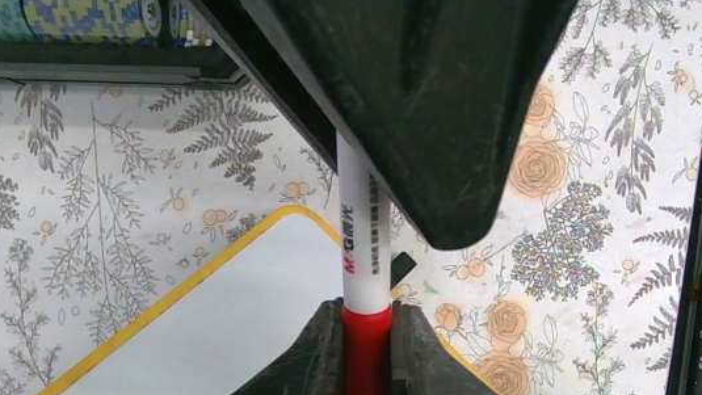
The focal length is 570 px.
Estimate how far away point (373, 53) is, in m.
0.074
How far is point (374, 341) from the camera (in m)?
0.122
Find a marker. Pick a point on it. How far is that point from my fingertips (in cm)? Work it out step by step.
Where the fingertips would meet: pixel (376, 317), depth ≈ 14.9 cm
Marker: pixel (364, 204), depth ≈ 10.9 cm
Ahead = object depth - fingertip depth = 10.9 - 14.9 = -4.0 cm
Right of the fingertips ≈ -0.2 cm
Down from the fingertips ≈ -2.7 cm
Total distance = √(ahead² + right² + down²) = √((-4.0)² + (-0.2)² + (-2.7)²) = 4.8 cm
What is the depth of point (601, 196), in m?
0.379
